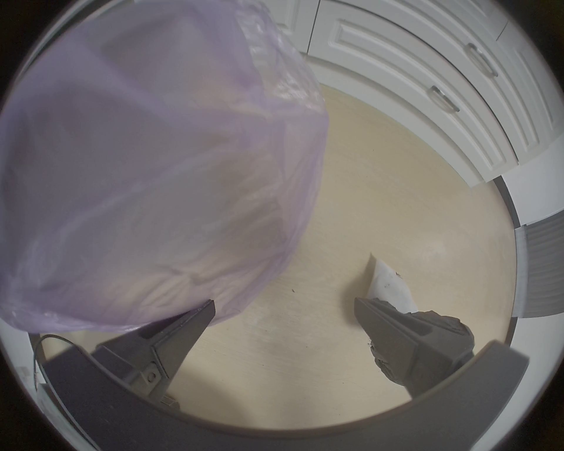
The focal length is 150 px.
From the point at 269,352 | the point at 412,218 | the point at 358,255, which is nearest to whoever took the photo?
the point at 269,352

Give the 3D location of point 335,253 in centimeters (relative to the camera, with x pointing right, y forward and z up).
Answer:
(8.8, 23.7, -4.5)

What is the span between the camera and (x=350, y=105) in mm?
340

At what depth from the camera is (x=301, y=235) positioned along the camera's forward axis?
9.36 inches

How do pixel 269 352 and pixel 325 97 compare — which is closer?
pixel 269 352

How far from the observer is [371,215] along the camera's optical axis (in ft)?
0.85

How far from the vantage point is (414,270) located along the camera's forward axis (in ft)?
0.80

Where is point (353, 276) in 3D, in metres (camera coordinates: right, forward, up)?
(0.119, 0.230, -0.084)

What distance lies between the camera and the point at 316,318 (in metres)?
0.21

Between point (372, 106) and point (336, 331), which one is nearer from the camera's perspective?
point (336, 331)

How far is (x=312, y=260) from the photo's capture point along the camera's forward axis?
0.23 m

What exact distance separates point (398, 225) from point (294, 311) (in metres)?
0.26

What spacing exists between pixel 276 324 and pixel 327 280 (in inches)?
4.09

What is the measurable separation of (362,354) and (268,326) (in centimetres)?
18.0

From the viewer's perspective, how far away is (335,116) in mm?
316

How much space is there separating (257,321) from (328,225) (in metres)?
0.19

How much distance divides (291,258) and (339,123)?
0.33 m

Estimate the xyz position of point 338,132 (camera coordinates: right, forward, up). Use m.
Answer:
(0.131, 0.302, 0.212)

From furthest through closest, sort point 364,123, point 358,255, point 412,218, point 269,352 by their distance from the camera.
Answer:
point 364,123 → point 412,218 → point 358,255 → point 269,352

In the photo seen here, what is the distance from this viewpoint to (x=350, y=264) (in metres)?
0.23

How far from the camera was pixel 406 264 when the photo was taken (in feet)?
0.80

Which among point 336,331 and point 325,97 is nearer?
point 336,331

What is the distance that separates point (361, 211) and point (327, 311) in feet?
0.60
